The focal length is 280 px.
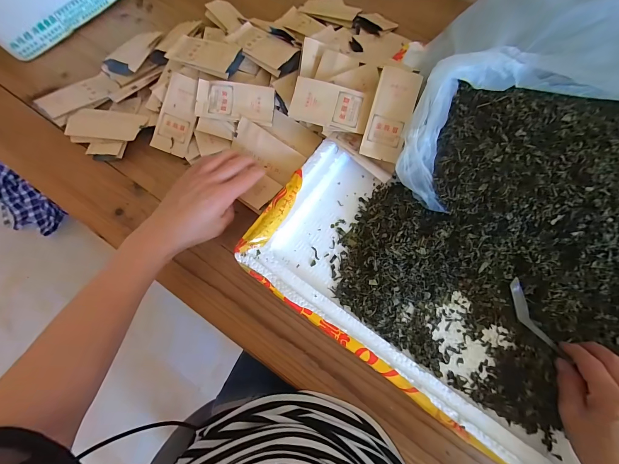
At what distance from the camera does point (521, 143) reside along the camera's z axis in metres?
0.317

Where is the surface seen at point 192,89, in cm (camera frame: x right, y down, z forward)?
(-16.6, -20.2, 39.2)

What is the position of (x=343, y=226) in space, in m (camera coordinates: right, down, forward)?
(0.046, -0.008, 0.374)

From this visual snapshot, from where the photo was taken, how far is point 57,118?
402 mm

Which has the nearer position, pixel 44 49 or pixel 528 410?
pixel 528 410

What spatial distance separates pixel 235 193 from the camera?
33.7 centimetres

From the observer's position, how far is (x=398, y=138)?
355 millimetres

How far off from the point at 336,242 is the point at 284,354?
0.515ft

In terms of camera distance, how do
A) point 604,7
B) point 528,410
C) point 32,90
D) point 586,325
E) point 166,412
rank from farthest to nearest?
point 166,412
point 32,90
point 604,7
point 586,325
point 528,410

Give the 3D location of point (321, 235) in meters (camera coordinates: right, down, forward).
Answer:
(0.016, 0.005, 0.370)

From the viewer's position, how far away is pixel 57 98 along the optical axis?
40.6cm

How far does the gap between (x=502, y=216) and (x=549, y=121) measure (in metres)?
0.127

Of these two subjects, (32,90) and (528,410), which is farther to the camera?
(32,90)

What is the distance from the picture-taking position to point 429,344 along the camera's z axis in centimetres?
33.0

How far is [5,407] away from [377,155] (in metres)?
0.434

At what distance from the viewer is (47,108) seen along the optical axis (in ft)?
1.306

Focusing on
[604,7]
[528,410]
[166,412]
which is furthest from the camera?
[166,412]

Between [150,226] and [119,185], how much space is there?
0.515ft

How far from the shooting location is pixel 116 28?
49.6 centimetres

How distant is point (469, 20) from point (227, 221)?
0.458 metres

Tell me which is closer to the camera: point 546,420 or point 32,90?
point 546,420

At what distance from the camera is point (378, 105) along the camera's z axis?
34.7 cm

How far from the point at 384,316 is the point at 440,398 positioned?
0.326 ft
